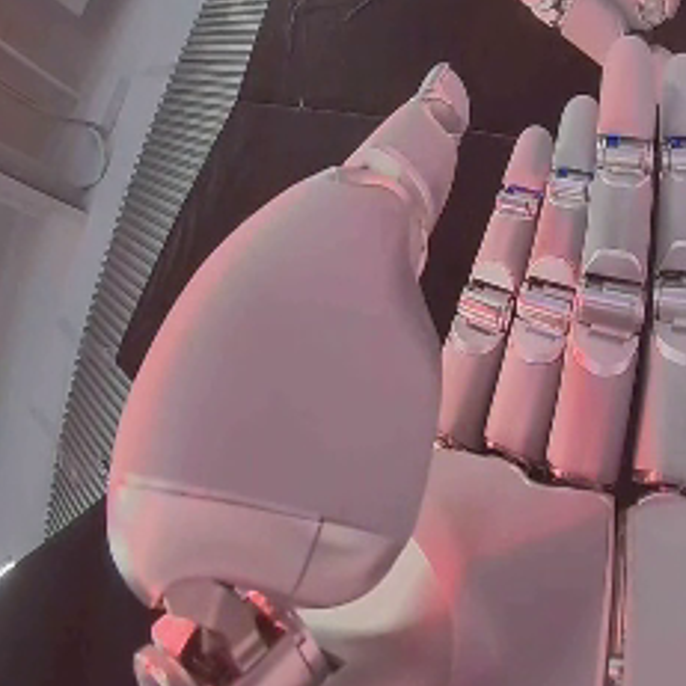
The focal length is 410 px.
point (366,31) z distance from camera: 970 mm
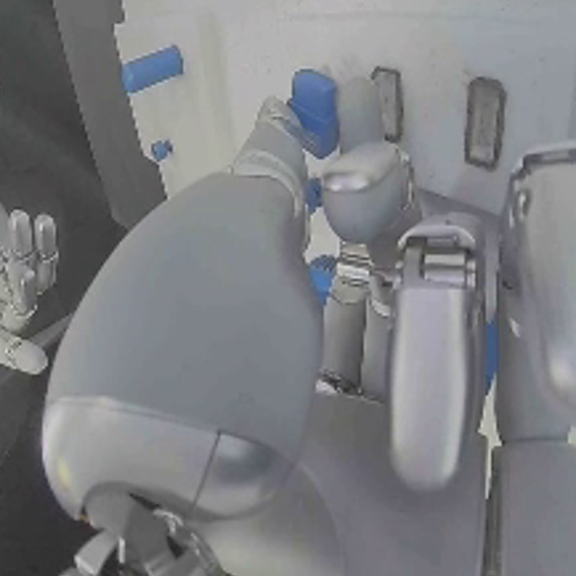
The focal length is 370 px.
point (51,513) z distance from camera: 797 mm
